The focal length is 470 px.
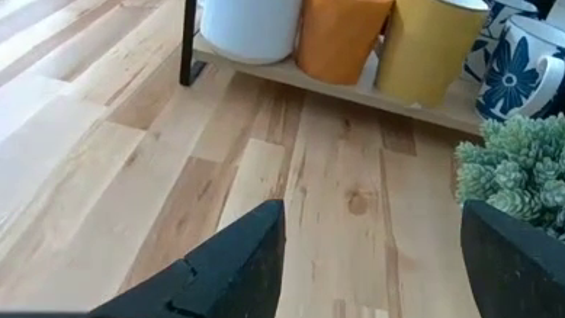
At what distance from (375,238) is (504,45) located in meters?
0.253

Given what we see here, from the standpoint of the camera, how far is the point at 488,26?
52.1cm

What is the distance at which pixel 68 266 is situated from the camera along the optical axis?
31.3cm

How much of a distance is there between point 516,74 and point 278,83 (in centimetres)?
26.8

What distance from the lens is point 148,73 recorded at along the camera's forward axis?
52.4cm

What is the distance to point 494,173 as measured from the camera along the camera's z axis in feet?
1.093

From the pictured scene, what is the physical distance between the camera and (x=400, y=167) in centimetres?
48.1

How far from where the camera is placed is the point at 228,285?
71 millimetres

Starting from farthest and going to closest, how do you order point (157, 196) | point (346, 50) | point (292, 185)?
point (346, 50), point (292, 185), point (157, 196)

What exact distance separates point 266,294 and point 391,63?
42.6 cm

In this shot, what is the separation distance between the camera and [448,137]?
0.553 metres

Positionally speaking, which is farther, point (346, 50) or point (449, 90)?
point (449, 90)

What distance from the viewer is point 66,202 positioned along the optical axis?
355 mm

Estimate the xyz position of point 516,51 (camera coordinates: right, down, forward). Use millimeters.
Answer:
(238, -109, 450)

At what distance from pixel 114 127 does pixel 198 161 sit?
8.4cm

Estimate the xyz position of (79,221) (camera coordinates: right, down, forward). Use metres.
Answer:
(-0.139, 0.043, 0.343)

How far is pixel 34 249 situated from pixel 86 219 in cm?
3.7

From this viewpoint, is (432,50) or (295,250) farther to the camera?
(432,50)

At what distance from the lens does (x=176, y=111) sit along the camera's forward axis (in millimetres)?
475

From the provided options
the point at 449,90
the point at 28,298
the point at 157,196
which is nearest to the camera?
the point at 28,298

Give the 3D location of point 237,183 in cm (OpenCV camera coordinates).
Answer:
(-3.7, 2.1, 40.9)

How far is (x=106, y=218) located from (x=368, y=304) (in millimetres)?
195

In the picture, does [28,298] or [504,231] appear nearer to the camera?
[504,231]
